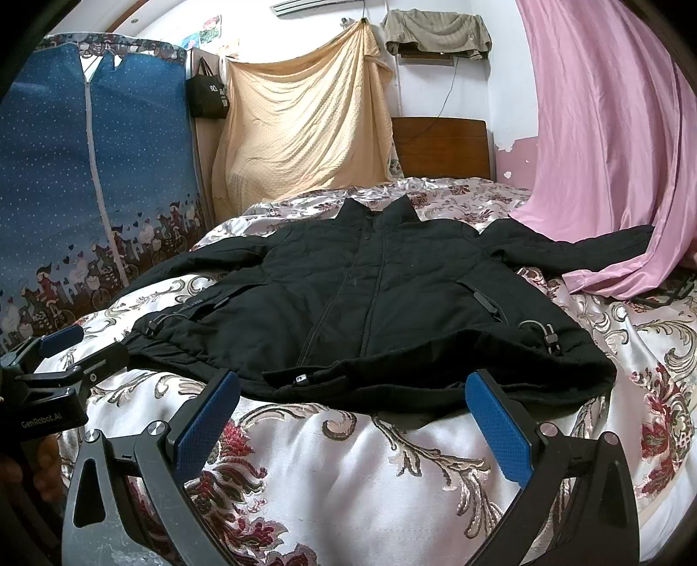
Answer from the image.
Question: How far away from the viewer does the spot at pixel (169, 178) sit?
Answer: About 101.5 centimeters.

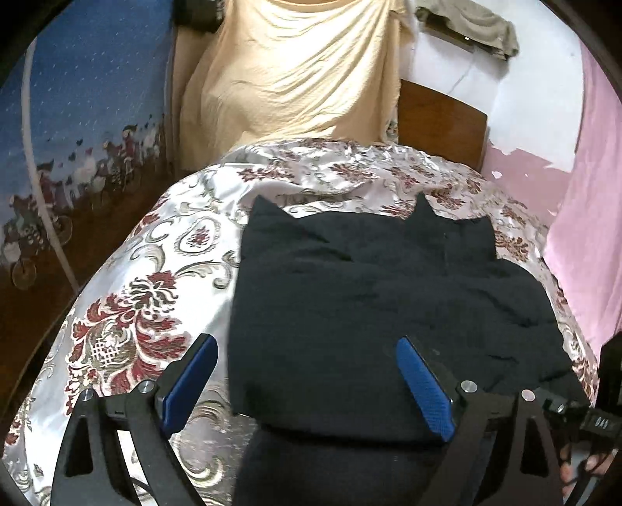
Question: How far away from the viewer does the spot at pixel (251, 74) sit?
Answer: About 85.2 centimeters.

